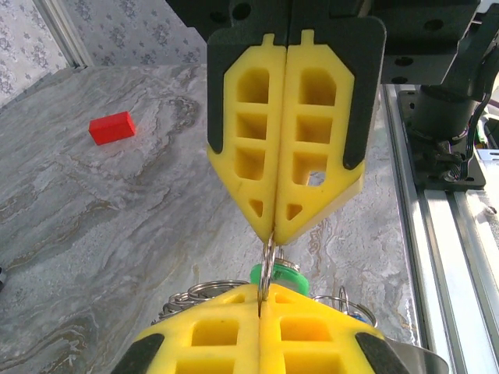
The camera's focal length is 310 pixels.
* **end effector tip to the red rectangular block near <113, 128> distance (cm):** 44.7
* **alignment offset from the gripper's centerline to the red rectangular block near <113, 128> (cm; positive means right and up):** -21.9, -4.7
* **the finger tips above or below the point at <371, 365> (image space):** above
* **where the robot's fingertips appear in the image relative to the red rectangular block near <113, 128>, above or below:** below
